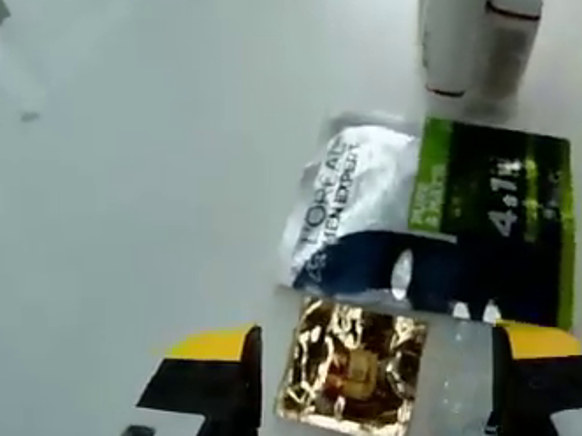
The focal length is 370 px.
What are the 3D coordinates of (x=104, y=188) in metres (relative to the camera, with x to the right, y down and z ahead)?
(-0.144, -0.017, 0.259)

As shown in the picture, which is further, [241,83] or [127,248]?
[241,83]

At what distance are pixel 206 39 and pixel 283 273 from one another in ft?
0.761

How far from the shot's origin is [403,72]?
23.5 cm

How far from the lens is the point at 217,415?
0.242 ft

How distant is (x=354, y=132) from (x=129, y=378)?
20.5 centimetres

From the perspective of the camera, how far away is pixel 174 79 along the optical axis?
11.50 inches

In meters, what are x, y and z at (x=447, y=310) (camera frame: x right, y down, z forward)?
(0.073, 0.047, 0.165)

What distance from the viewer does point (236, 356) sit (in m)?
0.096

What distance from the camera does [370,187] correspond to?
0.202 meters

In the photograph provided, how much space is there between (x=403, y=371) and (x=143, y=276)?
158 millimetres

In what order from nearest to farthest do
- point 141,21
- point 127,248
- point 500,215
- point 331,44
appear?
point 500,215, point 127,248, point 331,44, point 141,21

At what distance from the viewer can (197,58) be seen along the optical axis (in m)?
0.297

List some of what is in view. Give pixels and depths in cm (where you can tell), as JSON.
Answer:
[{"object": "white table", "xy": [116, 141], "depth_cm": 27.8}, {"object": "gold foil sachet", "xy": [352, 368], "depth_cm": 16.8}, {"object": "small clear packet", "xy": [466, 384]}]

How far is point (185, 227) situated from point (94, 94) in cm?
20.5

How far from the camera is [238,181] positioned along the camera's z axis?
0.229m

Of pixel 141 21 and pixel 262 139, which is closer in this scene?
pixel 262 139

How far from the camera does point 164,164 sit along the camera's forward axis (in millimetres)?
252
